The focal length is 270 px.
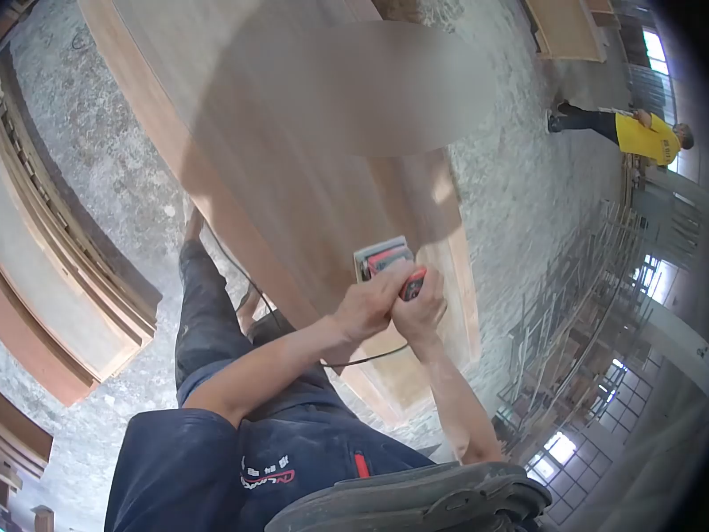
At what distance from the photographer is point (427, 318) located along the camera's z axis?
433 millimetres

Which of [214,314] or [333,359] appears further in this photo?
[333,359]

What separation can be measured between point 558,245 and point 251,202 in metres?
3.501

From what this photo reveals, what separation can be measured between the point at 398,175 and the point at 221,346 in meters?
0.477

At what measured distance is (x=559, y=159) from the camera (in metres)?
1.974

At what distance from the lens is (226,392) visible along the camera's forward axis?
27.6 cm

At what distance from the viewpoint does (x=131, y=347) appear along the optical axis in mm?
797

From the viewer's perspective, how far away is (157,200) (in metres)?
0.846

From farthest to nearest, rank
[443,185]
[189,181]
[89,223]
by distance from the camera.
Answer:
[89,223]
[443,185]
[189,181]

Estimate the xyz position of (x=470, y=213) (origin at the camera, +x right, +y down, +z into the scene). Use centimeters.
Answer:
(75.0, -33.6, 163.1)

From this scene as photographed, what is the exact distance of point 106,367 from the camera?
0.744m

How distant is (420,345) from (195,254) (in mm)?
624

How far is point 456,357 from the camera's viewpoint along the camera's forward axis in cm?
88.2

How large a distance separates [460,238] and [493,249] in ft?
5.002

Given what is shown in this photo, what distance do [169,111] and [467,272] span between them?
2.509 ft

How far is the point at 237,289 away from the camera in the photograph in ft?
3.722

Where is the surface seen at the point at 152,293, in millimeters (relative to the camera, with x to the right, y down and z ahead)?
(-863, 114, 934)

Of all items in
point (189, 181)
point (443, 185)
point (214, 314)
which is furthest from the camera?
point (443, 185)

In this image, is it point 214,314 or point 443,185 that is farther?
point 443,185

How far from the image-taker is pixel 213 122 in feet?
1.073

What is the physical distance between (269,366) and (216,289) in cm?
34.5

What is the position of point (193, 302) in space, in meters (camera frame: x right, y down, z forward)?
(-0.348, 0.080, 0.516)
